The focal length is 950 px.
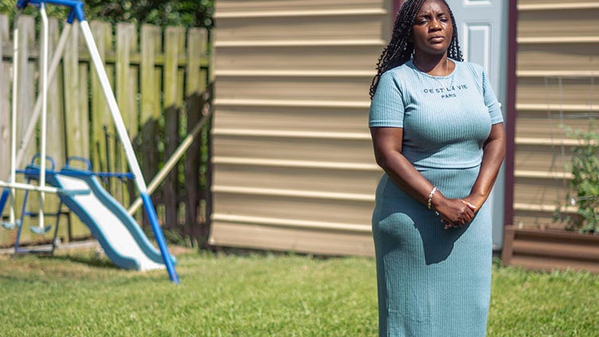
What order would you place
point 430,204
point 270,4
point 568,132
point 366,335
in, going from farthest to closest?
point 270,4 → point 568,132 → point 366,335 → point 430,204

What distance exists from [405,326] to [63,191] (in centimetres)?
370

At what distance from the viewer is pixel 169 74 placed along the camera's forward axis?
8841 millimetres

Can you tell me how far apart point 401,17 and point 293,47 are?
438cm

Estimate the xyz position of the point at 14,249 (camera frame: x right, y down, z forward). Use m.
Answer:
(-2.37, 0.68, 8.05)

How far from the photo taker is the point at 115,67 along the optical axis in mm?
8821

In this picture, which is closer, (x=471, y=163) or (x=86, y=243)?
(x=471, y=163)

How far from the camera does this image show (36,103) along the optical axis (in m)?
7.13

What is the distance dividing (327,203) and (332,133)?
23.0 inches

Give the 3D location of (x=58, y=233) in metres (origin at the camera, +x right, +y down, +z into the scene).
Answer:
(-2.14, 0.58, 8.54)

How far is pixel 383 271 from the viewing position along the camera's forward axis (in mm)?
3733

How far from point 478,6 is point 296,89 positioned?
170 cm

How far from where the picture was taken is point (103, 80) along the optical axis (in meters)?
6.82

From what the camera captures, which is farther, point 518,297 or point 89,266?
point 89,266

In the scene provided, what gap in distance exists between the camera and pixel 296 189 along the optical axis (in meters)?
8.07

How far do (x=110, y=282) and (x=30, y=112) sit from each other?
6.74 feet

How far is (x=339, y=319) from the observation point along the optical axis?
18.1ft

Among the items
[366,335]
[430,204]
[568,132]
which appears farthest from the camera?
[568,132]

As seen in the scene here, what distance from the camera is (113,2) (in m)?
12.1

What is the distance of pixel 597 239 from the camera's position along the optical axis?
659 cm

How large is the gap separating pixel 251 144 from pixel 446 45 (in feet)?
15.6

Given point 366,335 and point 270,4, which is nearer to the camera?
point 366,335

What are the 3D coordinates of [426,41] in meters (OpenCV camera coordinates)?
(0.48, -0.48, 3.61)
